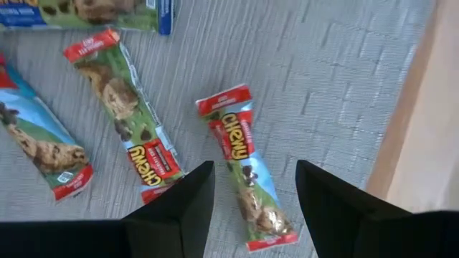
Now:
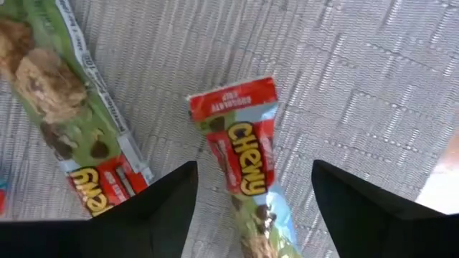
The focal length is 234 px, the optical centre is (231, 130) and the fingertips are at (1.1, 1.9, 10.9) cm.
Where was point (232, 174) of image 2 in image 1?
[226, 147]
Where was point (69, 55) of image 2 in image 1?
[129, 81]
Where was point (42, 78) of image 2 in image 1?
[115, 94]
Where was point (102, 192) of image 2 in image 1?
[147, 161]
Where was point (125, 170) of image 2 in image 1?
[160, 148]
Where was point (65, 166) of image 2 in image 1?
[126, 145]
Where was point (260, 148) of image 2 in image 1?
[242, 129]
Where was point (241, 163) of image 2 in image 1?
[230, 139]
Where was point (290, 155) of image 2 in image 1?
[268, 138]
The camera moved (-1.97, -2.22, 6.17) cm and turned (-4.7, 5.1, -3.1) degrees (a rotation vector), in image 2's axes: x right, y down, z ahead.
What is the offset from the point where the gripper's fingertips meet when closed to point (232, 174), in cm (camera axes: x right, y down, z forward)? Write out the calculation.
Match in image 1: (226, 147)
Lens distortion: small
With the camera's turn undone = (226, 147) rotated by (4.7, -5.1, 3.1) degrees = (205, 127)
Parallax in y = 127 - 174 = -47 px
Pixels from centre = 127 - 130 = -3 px
Depth = (focal length · move down - pixels from centre · move ahead) / parallax = (234 · (-2.22) - (-3) · 6.17) / (-47) = (-519.48 - (-18.51)) / (-47) = -500.97 / (-47) = 10.7 cm
Right of the camera = (x - centre x) · depth / focal length = (232 - 231) · 10.7 / 234 = 0.0 cm
Down from the camera = (y - centre y) · depth / focal length = (174 - 130) · 10.7 / 234 = 2.0 cm
Offset = (right, down, depth) - fingertips = (0.0, 2.0, 10.7) - (1.1, 1.9, 10.9) = (-1.1, 0.1, -0.2) cm
Between the fingers? yes
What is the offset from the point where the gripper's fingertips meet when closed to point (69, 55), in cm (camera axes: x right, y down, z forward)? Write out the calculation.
Match in image 1: (129, 81)
Lens distortion: small
With the camera's turn undone = (129, 81) rotated by (4.7, -5.1, 3.1) degrees = (104, 51)
Parallax in x = 104 - 69 = 35 px
Pixels from centre = 104 - 231 = -127 px
Depth = (focal length · move right - pixels from centre · move ahead) / parallax = (234 · (-1.97) - (-127) · 6.17) / 35 = (-460.98 - (-783.59)) / 35 = 322.61 / 35 = 9.2 cm
Right of the camera = (x - centre x) · depth / focal length = (69 - 231) · 9.2 / 234 = -6.4 cm
Down from the camera = (y - centre y) · depth / focal length = (55 - 130) · 9.2 / 234 = -2.9 cm
Offset = (right, down, depth) - fingertips = (-6.4, -2.9, 9.2) - (1.1, 1.9, 10.9) = (-7.5, -4.8, -1.7) cm
Between the fingers? no
